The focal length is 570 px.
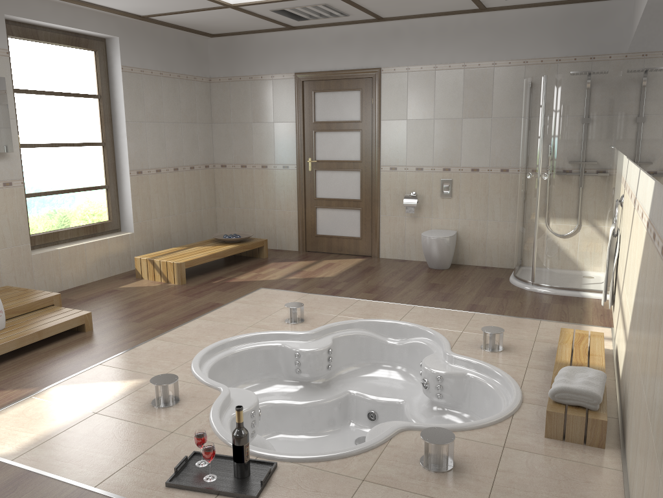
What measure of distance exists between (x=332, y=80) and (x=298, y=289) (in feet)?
8.62

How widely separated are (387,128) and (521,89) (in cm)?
146

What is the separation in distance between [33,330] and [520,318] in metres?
3.54

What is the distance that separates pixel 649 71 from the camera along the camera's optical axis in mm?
1847

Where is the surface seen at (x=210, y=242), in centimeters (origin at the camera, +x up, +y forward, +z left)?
(8, 662, 140)

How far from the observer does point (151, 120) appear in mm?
6336

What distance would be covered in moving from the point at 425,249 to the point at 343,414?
7.95 feet

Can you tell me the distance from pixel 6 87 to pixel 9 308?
6.07 ft

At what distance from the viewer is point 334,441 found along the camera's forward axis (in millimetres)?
3934

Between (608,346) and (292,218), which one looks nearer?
(608,346)

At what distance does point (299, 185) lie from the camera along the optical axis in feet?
22.9

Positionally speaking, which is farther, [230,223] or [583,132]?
[230,223]

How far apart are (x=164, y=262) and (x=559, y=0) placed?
445 cm

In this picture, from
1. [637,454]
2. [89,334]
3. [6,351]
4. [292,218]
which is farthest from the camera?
[292,218]

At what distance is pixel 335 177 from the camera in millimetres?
6811

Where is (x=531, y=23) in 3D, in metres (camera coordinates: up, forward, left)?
(2.21, 5.62, -1.96)

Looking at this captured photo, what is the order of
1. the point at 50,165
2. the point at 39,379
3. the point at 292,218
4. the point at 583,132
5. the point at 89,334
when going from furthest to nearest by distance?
the point at 292,218
the point at 50,165
the point at 583,132
the point at 89,334
the point at 39,379

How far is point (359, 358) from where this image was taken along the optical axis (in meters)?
4.40

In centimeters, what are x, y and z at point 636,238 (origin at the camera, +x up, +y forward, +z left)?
(5, 292, -155)

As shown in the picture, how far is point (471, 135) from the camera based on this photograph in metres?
6.05

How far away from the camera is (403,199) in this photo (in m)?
6.48

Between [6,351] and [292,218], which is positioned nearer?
[6,351]

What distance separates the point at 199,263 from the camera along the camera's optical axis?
5.79m
